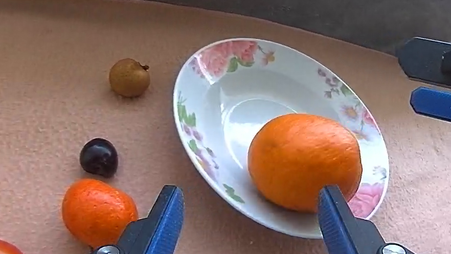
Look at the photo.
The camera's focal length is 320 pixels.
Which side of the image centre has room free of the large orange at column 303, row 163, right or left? Left
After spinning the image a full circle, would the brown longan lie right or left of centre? Left
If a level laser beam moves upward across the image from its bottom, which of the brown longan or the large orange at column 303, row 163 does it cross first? The large orange
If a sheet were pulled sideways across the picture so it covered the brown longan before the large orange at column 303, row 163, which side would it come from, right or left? Left
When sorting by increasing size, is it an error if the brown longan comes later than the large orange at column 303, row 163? Yes
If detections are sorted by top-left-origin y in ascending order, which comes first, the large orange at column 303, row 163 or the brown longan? The brown longan
